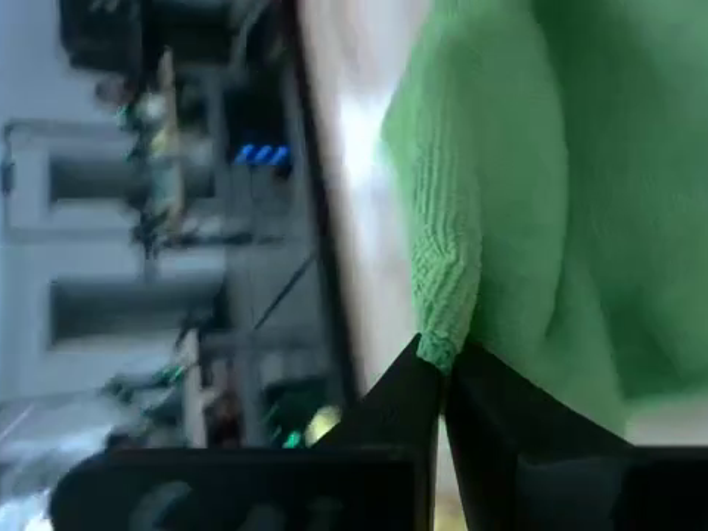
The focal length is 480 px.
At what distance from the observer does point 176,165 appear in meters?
3.333

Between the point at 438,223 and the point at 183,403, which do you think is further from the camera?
the point at 183,403

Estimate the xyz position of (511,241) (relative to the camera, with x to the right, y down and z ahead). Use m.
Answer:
(0.037, -0.006, 0.109)

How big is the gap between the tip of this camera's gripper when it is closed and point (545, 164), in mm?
55

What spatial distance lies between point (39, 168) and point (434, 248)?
13.607 ft

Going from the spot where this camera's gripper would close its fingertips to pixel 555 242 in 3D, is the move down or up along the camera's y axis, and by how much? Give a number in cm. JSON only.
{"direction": "up", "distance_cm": 2.6}

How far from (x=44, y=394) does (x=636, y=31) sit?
4040mm

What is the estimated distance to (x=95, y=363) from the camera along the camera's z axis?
353.3cm

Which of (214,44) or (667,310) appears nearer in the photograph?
(667,310)

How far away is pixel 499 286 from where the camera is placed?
10.6 cm

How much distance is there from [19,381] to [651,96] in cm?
406.4

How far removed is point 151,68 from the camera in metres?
3.657

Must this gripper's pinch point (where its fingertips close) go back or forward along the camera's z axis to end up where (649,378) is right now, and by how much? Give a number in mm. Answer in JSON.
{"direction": "forward", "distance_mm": 27}

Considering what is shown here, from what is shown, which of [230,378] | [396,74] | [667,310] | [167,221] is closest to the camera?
[667,310]

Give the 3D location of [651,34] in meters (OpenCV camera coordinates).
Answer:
(0.086, -0.067, 0.132)

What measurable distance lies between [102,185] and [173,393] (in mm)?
1668

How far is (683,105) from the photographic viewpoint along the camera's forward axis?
12.6 centimetres

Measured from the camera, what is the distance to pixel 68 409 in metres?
3.388

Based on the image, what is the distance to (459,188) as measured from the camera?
0.107m

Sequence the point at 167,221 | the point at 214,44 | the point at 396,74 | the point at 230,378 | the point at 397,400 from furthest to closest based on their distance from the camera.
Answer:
the point at 214,44
the point at 167,221
the point at 230,378
the point at 396,74
the point at 397,400

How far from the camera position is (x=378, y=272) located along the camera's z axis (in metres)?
0.342

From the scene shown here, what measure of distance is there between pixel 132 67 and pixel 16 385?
2.367m

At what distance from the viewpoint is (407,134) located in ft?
0.399

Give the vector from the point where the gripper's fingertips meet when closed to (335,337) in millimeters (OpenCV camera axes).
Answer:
(-33, 38, 282)

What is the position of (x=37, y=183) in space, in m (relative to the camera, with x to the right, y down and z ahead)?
(-2.217, -0.575, 3.529)

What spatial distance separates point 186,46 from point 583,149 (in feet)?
13.768

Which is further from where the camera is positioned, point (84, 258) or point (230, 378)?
point (84, 258)
